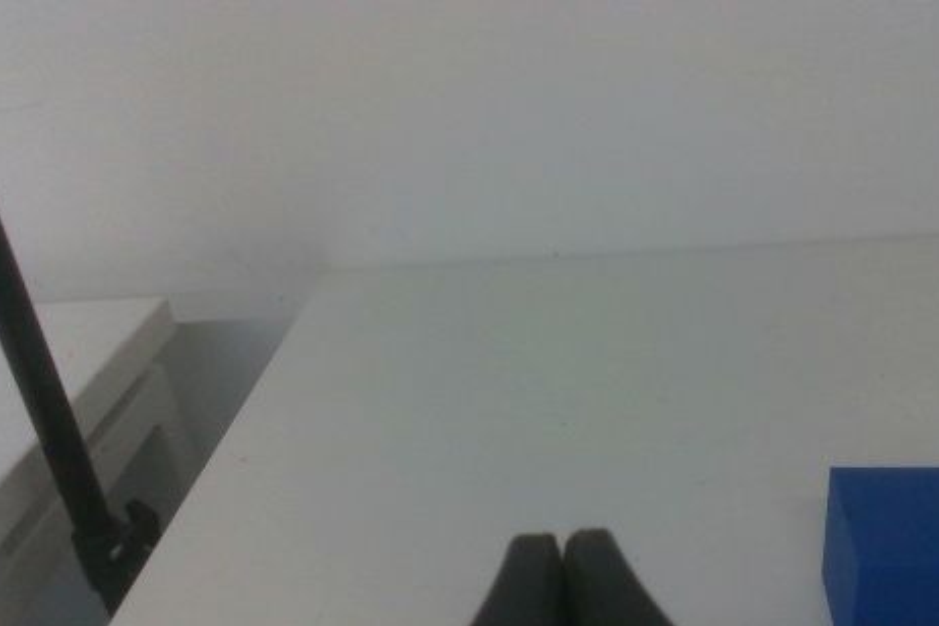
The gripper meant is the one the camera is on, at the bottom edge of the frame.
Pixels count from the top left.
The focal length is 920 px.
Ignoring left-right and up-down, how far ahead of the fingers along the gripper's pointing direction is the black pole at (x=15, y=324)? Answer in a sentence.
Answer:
The approach depth from the fingertips to the black pole at (x=15, y=324) is about 288 mm.
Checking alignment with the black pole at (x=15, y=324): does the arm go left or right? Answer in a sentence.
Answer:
In this image, the black pole at (x=15, y=324) sits on the gripper's left.
